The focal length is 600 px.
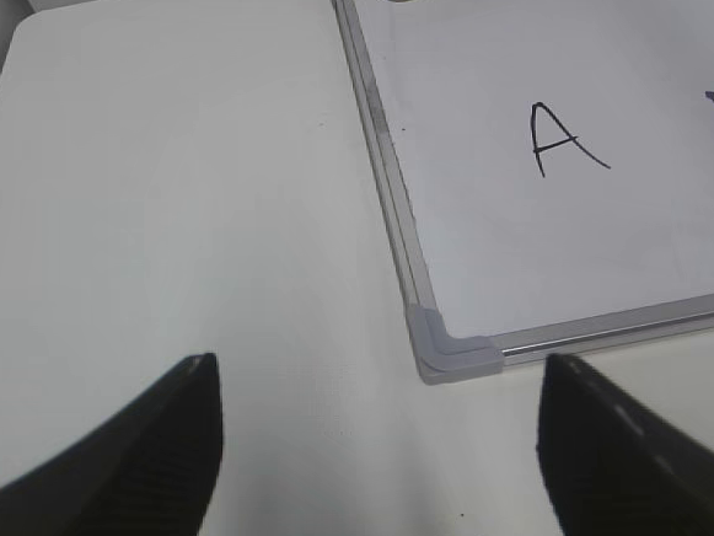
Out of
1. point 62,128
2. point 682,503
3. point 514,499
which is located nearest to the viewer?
point 682,503

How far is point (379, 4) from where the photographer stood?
569 mm

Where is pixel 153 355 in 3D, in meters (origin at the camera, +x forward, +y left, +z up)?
(0.395, 0.132, -0.056)

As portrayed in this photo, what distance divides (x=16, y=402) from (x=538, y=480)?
317mm

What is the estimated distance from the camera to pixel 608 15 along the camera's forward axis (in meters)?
0.52

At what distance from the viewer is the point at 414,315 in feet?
1.25

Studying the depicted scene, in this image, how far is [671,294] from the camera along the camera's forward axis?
0.37 m

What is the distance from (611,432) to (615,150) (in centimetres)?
39.4

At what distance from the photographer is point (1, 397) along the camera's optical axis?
391 mm

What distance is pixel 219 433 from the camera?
0.12 m

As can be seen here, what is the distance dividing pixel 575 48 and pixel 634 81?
59mm

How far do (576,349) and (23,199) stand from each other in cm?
42.8

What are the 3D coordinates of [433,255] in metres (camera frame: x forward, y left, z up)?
(0.406, -0.051, 0.009)

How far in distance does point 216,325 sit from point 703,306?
30.1 cm

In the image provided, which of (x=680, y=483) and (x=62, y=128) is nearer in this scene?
(x=680, y=483)

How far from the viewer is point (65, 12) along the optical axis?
630 millimetres

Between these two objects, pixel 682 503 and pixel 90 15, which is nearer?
pixel 682 503

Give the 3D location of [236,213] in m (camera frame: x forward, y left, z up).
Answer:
(0.453, 0.091, 0.041)

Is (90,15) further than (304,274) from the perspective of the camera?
Yes

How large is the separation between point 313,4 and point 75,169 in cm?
27.6

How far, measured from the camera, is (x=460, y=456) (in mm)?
340

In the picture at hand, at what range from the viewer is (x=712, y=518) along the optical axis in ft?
0.22

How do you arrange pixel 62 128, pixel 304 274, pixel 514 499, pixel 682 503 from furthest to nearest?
pixel 62 128
pixel 304 274
pixel 514 499
pixel 682 503
